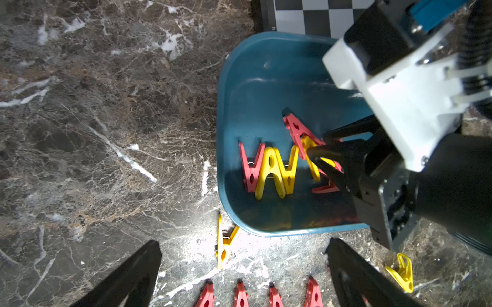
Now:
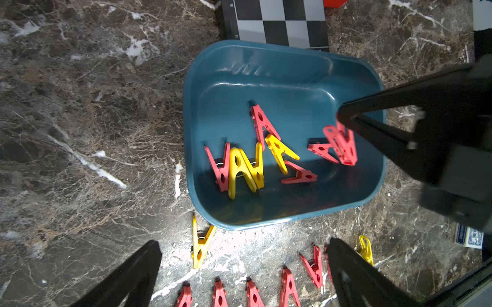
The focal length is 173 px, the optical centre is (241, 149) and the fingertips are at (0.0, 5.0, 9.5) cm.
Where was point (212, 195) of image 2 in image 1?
[239, 195]
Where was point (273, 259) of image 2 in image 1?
[299, 267]
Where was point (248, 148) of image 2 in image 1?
[284, 149]
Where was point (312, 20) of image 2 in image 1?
[359, 8]
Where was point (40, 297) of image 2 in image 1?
[78, 276]
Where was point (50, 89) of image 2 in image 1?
[93, 83]
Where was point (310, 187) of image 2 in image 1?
[344, 196]
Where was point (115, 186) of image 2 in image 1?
[146, 179]
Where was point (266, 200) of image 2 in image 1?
[295, 207]
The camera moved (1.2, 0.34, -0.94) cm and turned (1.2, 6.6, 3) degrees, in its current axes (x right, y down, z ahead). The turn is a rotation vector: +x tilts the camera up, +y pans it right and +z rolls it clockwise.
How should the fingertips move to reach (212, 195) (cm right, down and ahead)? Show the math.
Same point in image 1: (239, 195)
Lens distortion: small
With the camera's turn undone = (239, 195) rotated by (-1.2, -6.6, -3) degrees = (221, 200)
Shift in x = 221 - 212 = 9 px, too small to triangulate
Estimated depth: about 20.0 cm
Right of the camera: about -3.4 cm
Down from the camera: about 5.0 cm
Offset = (right, down, depth) - fingertips = (-3.4, 5.0, 20.0) - (0.0, 5.0, 9.5) = (-3.4, 0.0, 10.5) cm
Would closing now pinch that exact spot? no
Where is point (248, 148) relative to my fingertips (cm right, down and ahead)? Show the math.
Same point in image 1: (284, 149)
Lens distortion: small, but non-square pixels can throw off triangulation
Estimated depth: about 22.9 cm
Right of the camera = (x - centre x) * depth / focal length = (248 - 241) * 22.9 / 173 = 0.9 cm
Down from the camera = (y - centre y) * depth / focal length = (148 - 149) * 22.9 / 173 = -0.1 cm
Offset = (right, down, depth) - fingertips = (0.9, -0.1, 22.9) - (0.0, 5.0, 9.5) = (0.9, -5.1, 13.4) cm
Would closing now pinch that exact spot? no
